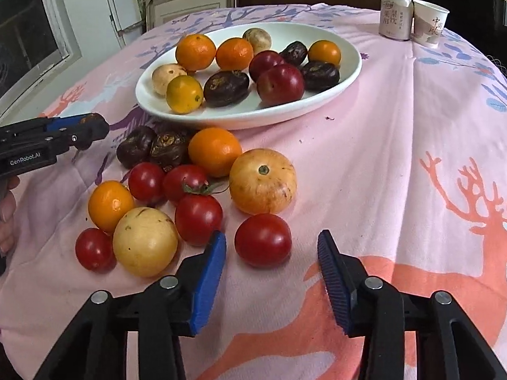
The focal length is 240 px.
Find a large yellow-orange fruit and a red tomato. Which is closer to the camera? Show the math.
Large yellow-orange fruit: at (262, 181), depth: about 14.0 cm
Red tomato: at (263, 240), depth: about 11.9 cm
Compare the depths: 11.9 < 14.0
Closer to the camera: red tomato
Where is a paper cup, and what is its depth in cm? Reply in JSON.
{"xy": [430, 22], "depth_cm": 30.4}
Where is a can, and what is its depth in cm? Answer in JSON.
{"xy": [395, 16], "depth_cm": 33.3}
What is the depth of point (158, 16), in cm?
116.7
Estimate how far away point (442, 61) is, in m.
0.289
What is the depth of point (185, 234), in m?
0.134
